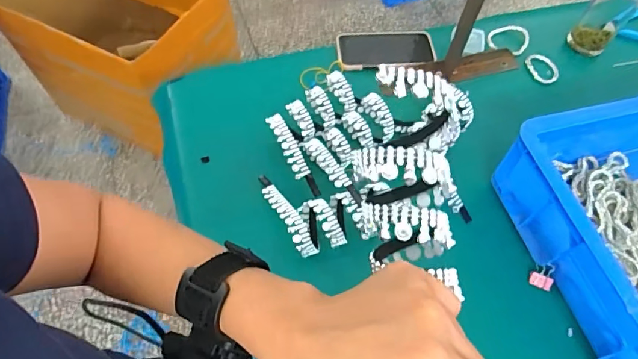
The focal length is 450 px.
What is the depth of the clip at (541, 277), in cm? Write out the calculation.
Edges: (547, 263), (547, 291)
Real span ≈ 3.5 cm
Apparent span = 291 - 263 = 28 px
Depth = focal length * real span / apparent span = 450 * 3.5 / 28 = 56.2 cm
